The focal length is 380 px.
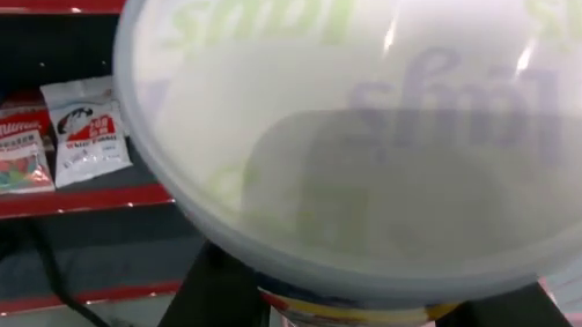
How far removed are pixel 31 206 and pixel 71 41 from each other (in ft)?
1.124

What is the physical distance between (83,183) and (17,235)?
517 mm

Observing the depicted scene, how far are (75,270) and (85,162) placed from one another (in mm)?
460

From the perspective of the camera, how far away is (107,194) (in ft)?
2.479

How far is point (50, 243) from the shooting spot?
1.089m

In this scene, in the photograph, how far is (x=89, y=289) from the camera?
1.036 m

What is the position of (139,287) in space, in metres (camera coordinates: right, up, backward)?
(-0.409, -0.336, -1.045)

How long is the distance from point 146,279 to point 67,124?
483 millimetres

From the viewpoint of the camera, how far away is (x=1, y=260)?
3.479 ft

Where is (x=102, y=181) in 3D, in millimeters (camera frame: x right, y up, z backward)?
(-363, -37, -754)

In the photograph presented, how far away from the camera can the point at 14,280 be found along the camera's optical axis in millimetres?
1039

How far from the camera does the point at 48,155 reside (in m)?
0.763

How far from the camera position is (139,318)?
3.547 feet

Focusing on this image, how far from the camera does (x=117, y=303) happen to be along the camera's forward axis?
1093 millimetres

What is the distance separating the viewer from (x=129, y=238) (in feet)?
3.608

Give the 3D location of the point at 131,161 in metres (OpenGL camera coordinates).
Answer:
(-0.314, 0.003, -0.768)

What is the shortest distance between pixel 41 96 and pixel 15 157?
0.186 meters

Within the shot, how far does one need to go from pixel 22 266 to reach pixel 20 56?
569 mm
